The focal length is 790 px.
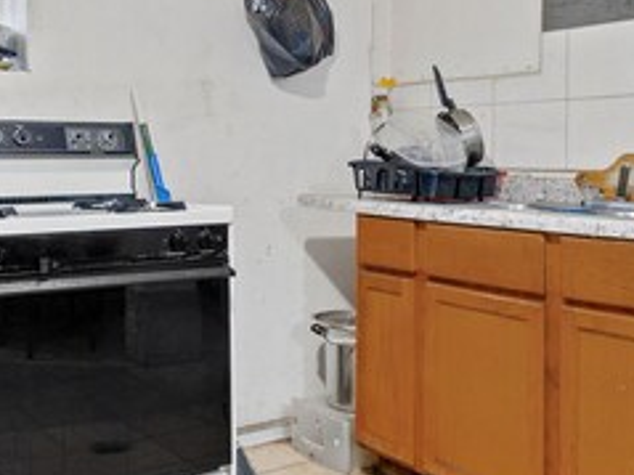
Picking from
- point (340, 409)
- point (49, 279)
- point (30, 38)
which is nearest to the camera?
point (49, 279)

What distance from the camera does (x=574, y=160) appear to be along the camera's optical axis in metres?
2.79

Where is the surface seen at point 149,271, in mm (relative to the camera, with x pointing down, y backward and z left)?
(81, -1954, 423)

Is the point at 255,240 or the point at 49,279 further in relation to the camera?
the point at 255,240

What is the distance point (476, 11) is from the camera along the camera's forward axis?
3078 mm

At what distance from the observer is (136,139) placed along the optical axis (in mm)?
2619

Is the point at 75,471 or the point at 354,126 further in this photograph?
the point at 354,126

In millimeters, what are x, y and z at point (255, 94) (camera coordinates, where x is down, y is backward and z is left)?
(-571, -3073, 250)

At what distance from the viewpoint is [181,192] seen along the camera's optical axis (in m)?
2.89

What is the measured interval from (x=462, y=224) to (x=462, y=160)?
0.68 meters

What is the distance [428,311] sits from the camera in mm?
2505

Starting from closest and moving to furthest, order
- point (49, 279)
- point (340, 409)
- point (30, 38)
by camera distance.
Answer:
point (49, 279)
point (30, 38)
point (340, 409)

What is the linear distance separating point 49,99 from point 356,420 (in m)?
1.52

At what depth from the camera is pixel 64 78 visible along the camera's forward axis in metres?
2.59

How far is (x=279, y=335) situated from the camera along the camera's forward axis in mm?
3212

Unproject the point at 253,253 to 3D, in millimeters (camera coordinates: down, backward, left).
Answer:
(54, -3102, 261)

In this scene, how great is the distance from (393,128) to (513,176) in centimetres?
65

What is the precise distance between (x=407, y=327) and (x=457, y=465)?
426 mm

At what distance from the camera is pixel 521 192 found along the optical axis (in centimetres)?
294

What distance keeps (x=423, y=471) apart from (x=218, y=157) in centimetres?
131

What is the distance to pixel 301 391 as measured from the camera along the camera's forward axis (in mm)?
3288

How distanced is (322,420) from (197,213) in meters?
1.24

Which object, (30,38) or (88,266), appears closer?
(88,266)
